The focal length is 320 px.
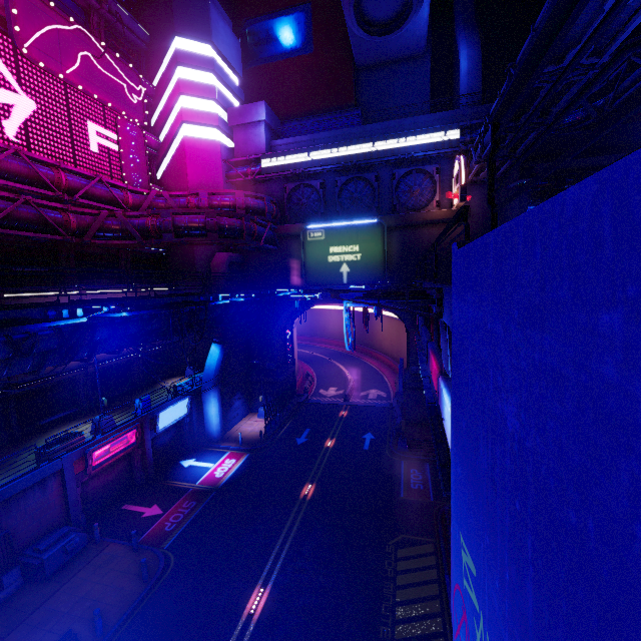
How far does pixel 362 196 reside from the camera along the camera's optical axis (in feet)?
100

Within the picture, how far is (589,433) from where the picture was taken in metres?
1.11

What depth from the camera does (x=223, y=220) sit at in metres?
23.4

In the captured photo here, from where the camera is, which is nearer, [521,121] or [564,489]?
[564,489]

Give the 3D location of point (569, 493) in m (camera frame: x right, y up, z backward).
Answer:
(0.98, -0.68, -1.26)

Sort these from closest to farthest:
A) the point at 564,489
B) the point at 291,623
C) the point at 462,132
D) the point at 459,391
1. the point at 564,489
2. the point at 459,391
3. the point at 291,623
4. the point at 462,132

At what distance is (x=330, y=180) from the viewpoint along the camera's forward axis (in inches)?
1257

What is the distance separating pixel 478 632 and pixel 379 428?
27264 mm

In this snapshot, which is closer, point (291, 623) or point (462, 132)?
point (291, 623)

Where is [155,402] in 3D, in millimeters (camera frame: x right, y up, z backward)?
(-13109, -6495, -25500)

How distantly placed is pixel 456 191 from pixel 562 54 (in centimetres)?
1355

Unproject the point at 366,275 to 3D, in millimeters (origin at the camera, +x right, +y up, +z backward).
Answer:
(4061, 3972, -28562)

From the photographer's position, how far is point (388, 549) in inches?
629

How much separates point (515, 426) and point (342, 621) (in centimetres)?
1564

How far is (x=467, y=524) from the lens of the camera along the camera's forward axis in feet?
11.3

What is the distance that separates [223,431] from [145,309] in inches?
789

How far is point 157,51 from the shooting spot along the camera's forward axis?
29859mm

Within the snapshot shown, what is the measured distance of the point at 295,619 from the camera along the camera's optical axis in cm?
1284

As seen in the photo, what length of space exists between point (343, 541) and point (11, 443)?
2056 cm

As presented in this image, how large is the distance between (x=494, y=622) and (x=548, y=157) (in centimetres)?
3427

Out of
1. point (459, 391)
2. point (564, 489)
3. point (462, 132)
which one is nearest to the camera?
point (564, 489)

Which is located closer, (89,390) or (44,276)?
(44,276)

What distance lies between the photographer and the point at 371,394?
3788cm
